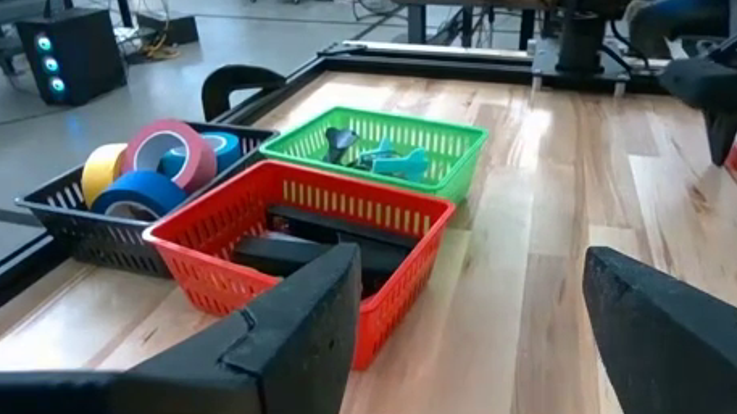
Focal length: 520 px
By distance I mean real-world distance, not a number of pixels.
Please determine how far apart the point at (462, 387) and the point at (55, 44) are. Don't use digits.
two hundred seventy-three centimetres
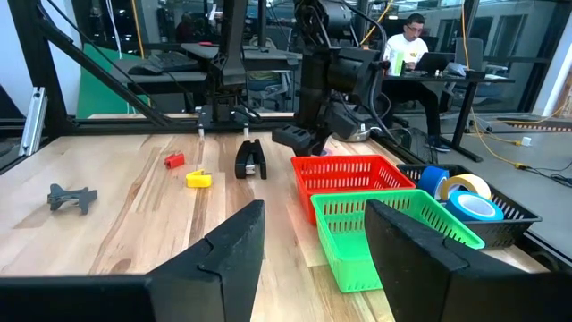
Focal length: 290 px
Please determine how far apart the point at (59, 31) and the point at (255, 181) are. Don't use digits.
fifty-two centimetres
